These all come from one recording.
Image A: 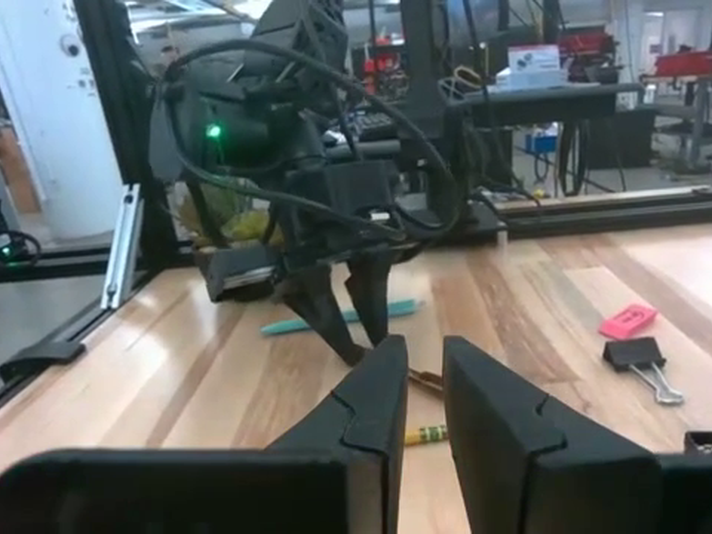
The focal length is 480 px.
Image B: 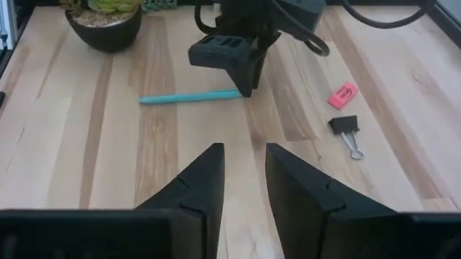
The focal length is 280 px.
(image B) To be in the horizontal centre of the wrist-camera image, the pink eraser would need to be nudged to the left.
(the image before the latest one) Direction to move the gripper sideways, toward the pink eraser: right.
